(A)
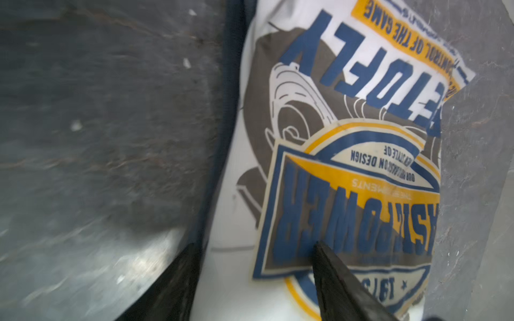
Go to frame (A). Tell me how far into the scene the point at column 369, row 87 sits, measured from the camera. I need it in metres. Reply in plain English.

Looks like 0.111 m.

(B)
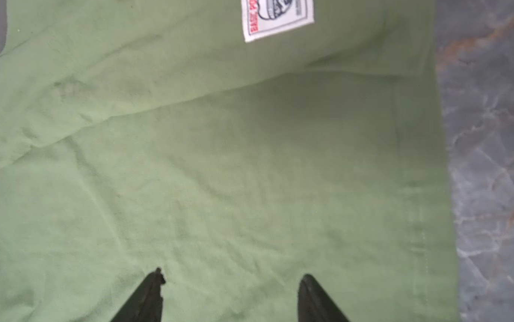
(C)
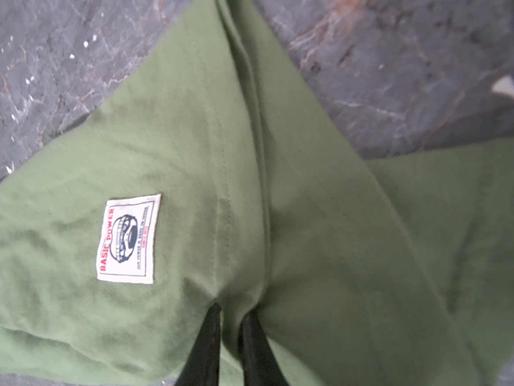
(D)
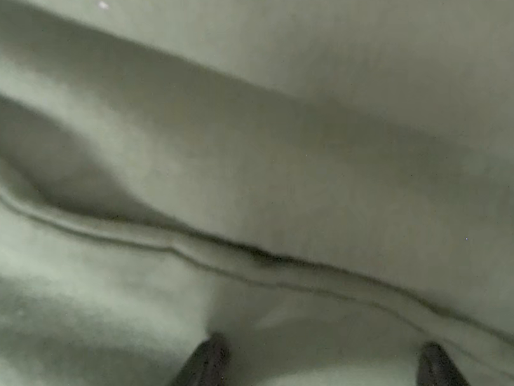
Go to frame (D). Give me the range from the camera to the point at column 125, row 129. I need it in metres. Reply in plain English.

0.091 m or so.

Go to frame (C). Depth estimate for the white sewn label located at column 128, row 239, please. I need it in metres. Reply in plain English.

0.109 m, roughly.

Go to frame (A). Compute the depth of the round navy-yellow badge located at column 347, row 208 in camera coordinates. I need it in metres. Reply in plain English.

It's 0.106 m away.

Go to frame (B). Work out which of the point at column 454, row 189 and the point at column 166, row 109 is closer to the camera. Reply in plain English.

Should be the point at column 454, row 189.

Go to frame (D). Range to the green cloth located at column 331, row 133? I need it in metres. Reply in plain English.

About 0.088 m from the camera.

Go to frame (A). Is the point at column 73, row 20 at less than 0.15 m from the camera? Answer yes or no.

yes

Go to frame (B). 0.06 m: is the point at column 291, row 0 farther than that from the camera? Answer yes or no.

yes

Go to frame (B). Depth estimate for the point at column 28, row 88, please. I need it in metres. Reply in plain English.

The camera is 0.202 m from the point at column 28, row 88.

